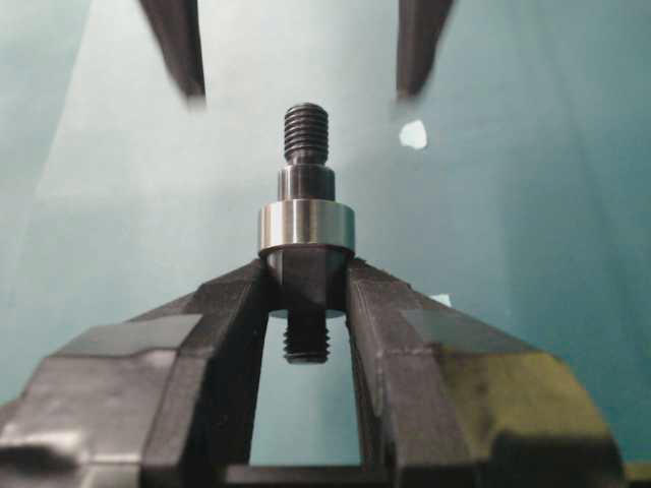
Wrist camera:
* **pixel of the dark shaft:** [305, 168]
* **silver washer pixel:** [305, 225]
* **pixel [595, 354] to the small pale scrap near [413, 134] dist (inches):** 4.6
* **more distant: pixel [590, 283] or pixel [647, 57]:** pixel [647, 57]
